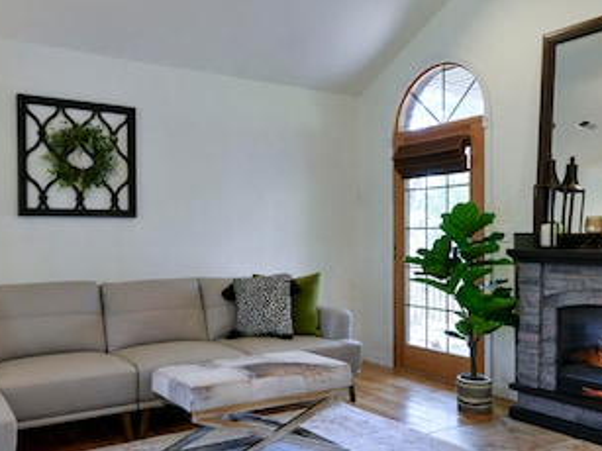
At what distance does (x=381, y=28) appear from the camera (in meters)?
4.94

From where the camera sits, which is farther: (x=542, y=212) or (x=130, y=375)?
(x=542, y=212)

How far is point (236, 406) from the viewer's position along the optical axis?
280 centimetres

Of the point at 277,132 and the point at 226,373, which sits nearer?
the point at 226,373

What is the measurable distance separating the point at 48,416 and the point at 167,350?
86cm

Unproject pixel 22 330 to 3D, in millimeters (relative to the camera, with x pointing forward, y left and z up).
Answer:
(3587, 1728, -649)

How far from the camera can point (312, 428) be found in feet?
12.1

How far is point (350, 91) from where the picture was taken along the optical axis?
569 centimetres

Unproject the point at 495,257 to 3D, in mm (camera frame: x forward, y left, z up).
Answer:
(4506, -1395, -236)

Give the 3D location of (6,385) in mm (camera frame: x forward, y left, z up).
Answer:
(3011, 1536, -832)

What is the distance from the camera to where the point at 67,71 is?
13.9 ft

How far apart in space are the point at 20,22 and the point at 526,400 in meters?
4.15

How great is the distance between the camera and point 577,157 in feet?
13.0

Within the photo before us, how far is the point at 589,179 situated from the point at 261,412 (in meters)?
2.49

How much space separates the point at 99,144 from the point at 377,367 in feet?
9.99

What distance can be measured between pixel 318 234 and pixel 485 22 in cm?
221

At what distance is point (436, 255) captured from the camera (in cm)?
424

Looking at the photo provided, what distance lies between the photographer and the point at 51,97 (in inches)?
163

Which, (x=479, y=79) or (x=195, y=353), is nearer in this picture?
(x=195, y=353)

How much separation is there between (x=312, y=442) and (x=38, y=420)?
57.8 inches

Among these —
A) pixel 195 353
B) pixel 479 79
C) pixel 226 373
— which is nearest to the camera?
pixel 226 373

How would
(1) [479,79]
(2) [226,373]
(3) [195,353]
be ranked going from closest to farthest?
(2) [226,373] → (3) [195,353] → (1) [479,79]

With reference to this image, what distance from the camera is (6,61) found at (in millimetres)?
3984
